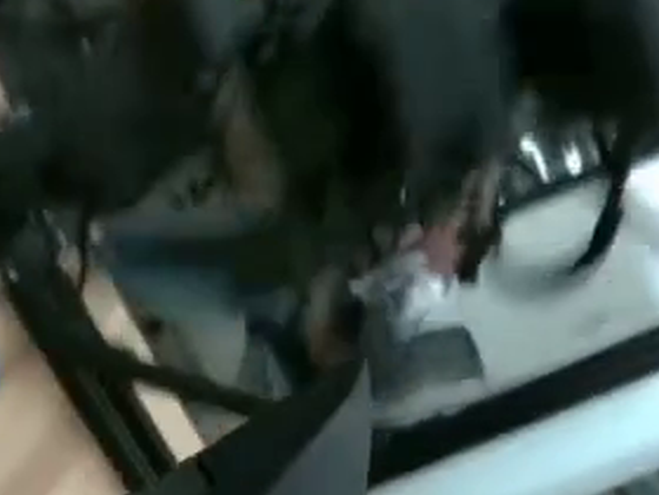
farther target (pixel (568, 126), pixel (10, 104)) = pixel (10, 104)
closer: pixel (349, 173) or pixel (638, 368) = pixel (349, 173)
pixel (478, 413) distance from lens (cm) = 71.9
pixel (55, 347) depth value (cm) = 72.1
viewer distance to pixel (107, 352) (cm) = 73.0
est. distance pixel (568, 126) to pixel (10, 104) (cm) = 71.2
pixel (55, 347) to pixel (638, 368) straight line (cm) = 53.5
